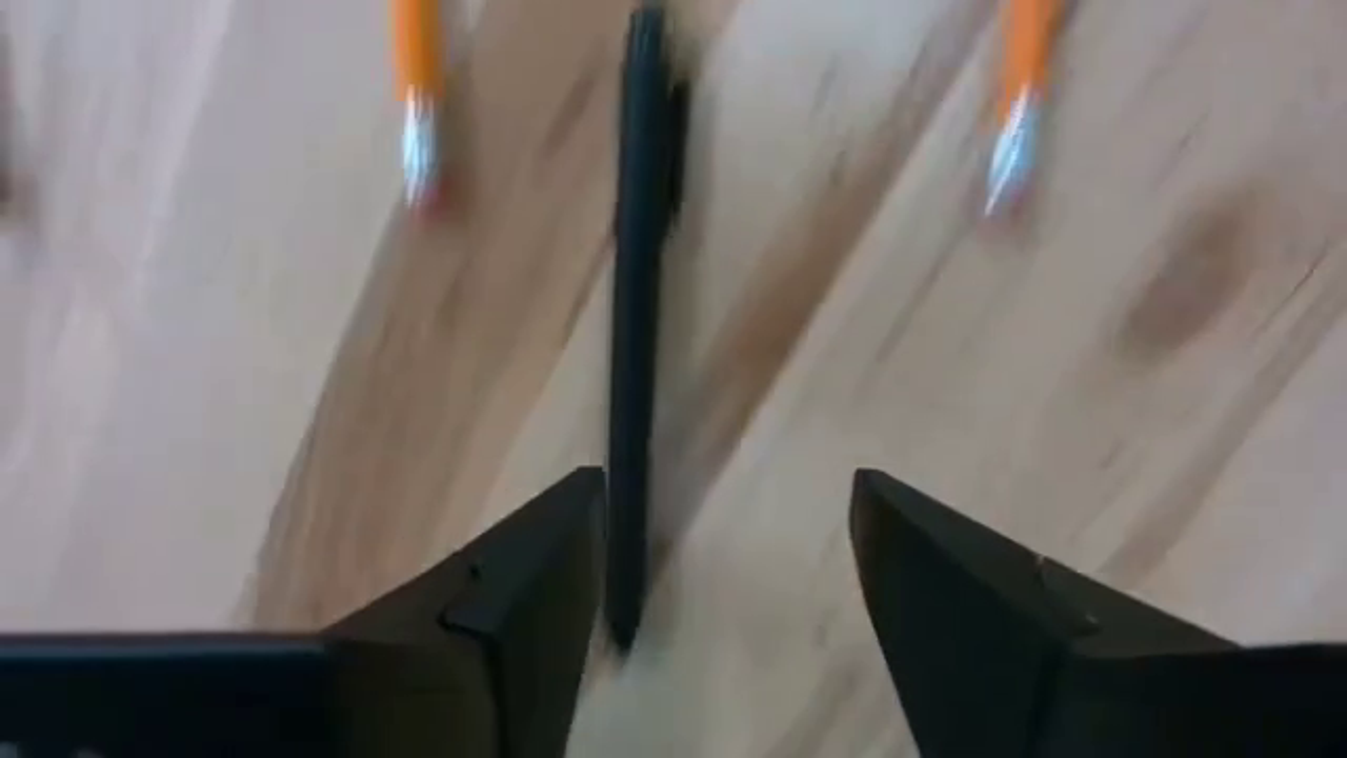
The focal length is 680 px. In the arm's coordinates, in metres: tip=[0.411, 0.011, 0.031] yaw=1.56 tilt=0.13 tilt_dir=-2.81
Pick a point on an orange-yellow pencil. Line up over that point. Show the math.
Orange-yellow pencil: at (417, 165)
Going straight down, the gripper lands at: (734, 428)
Error right in the picture: about -0.066 m
Error up in the picture: about 0.057 m
Picture right, in the arm's axes = (cos(yaw), sin(yaw)) = (cos(1.56), sin(1.56)) = (0.011, 1.000)
Picture up, in the arm's axes = (-sin(yaw), cos(yaw)) = (-1.000, 0.011)
Move = error right * picture right + error up * picture up = -0.066 * (0.011, 1.000) + 0.057 * (-1.000, 0.011) = (-0.058, -0.065) m
New position = tip + move = (0.411, 0.011) + (-0.058, -0.065) = (0.353, -0.054) m
Distance to move = sqrt((-0.058)^2 + (-0.065)^2) = 0.087 m
Lined up before the move (within 0.02 m)? 0.087 >= 0.02, so no
